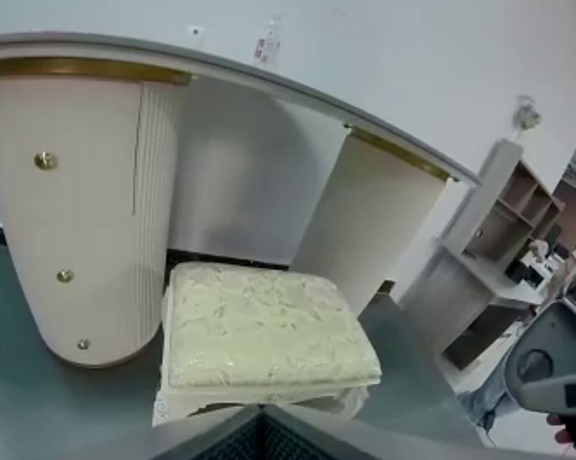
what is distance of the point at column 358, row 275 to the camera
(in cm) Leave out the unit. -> 66.4
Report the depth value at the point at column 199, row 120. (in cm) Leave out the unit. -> 75.7
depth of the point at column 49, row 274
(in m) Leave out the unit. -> 0.346
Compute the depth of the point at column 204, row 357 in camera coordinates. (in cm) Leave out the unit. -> 28.5
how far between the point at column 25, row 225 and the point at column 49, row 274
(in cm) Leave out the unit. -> 10.0
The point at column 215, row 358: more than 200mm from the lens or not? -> yes
